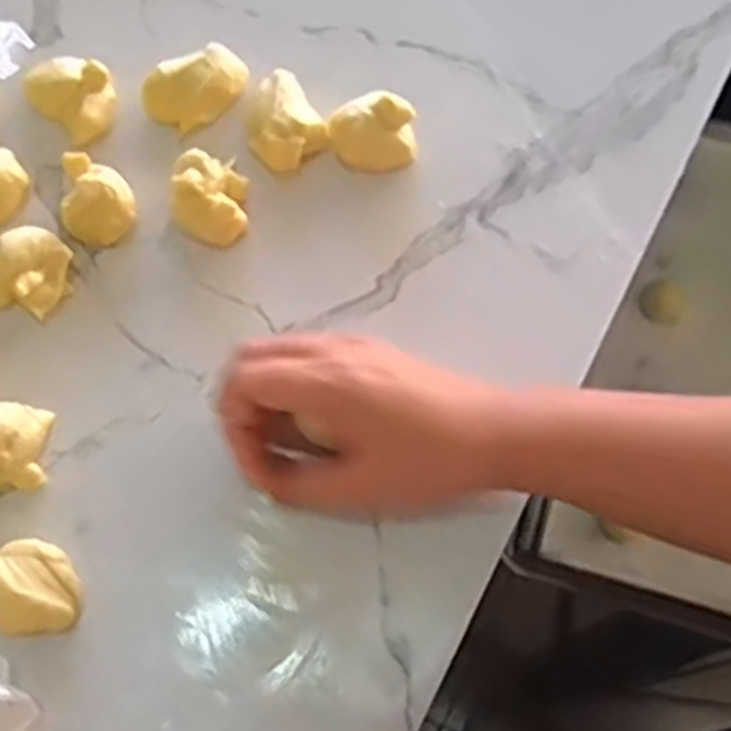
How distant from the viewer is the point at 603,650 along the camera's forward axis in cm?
111.5

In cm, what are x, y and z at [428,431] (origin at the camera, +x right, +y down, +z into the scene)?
(2.4, 2.7, 39.4)

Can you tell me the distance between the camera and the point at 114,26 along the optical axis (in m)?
0.512

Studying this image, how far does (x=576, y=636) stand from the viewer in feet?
3.688

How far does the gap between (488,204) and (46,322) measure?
22.4 centimetres

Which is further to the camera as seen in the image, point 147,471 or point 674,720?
point 674,720

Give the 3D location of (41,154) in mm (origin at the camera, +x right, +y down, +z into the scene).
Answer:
(-166, -108, 483)

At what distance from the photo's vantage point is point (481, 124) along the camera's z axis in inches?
20.04

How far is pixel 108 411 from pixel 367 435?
129 millimetres

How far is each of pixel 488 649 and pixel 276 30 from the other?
0.837m

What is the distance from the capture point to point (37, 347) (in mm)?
448

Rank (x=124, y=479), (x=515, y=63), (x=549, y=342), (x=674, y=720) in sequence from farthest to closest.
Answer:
(x=674, y=720) > (x=515, y=63) > (x=549, y=342) > (x=124, y=479)

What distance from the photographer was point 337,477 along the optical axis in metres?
0.410

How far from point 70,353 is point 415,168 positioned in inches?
7.65

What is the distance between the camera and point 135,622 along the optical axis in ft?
1.356

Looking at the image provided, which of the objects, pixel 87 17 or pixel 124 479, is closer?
pixel 124 479

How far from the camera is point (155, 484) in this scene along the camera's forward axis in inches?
17.01

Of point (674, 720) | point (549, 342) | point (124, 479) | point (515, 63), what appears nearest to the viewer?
point (124, 479)

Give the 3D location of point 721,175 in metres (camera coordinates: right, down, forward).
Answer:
(0.287, -0.153, 0.846)

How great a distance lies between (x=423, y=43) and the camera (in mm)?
527

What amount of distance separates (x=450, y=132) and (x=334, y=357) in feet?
0.539

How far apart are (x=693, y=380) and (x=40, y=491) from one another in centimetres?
55.3

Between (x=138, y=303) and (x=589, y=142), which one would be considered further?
(x=589, y=142)
